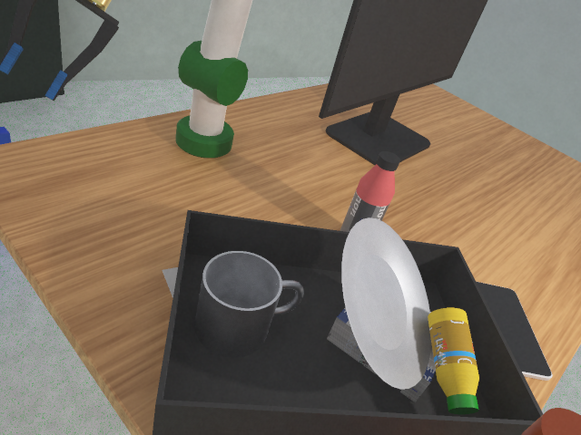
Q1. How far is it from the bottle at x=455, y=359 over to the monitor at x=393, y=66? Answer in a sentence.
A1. Going straight from the bottle at x=455, y=359 to the monitor at x=393, y=66 covers 58.7 centimeters.

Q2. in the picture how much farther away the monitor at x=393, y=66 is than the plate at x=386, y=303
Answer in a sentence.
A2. Taking the plate at x=386, y=303 as the reference, the monitor at x=393, y=66 is farther away by 37.2 centimeters.

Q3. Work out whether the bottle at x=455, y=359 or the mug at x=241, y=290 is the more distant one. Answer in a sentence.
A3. Of the bottle at x=455, y=359 and the mug at x=241, y=290, the one sitting further away is the mug.

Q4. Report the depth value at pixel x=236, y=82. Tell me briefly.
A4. Pixel x=236, y=82 appears at a camera distance of 76.5 centimeters.

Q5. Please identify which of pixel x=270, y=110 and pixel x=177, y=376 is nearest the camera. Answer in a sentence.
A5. Of pixel x=270, y=110 and pixel x=177, y=376, the lower depth value goes to pixel x=177, y=376.

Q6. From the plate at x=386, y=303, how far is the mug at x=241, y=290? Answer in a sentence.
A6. A straight line from the plate at x=386, y=303 to the mug at x=241, y=290 would be 17.7 centimeters long.

